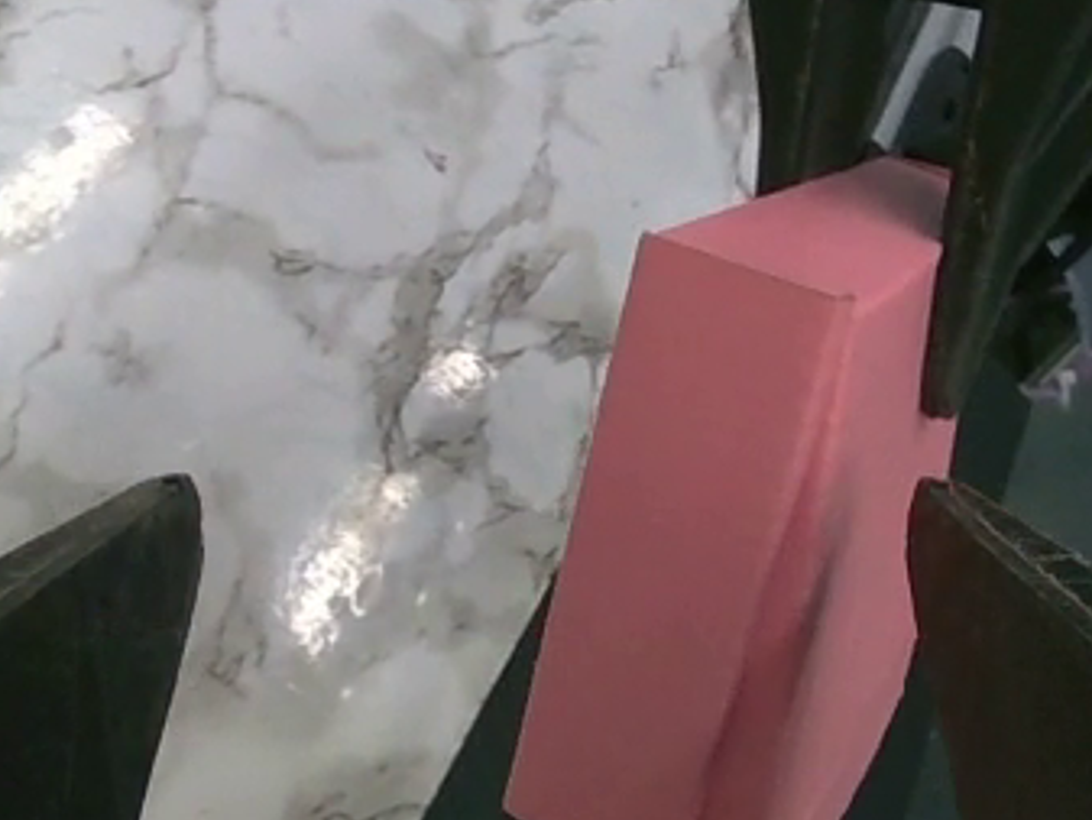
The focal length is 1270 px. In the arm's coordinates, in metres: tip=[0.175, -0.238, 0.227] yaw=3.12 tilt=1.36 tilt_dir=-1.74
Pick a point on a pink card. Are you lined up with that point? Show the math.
Pink card: at (727, 643)
Spot straight below the gripper: (547, 503)
Error right in the picture: about 0.020 m
Error up in the picture: about -0.016 m
Picture right, in the arm's axes = (cos(yaw), sin(yaw)) = (cos(3.12), sin(3.12)) = (-1.000, 0.022)
Picture up, in the arm's axes = (-sin(yaw), cos(yaw)) = (-0.022, -1.000)
Move = error right * picture right + error up * picture up = 0.020 * (-1.000, 0.022) + (-0.016) * (-0.022, -1.000) = (-0.020, 0.016) m
Goal = tip + move = (0.175, -0.238) + (-0.020, 0.016) = (0.155, -0.222) m
Length of the move = sqrt((-0.020)^2 + 0.016^2) = 0.026 m
Lined up (within 0.02 m)? 0.026 >= 0.02, so no
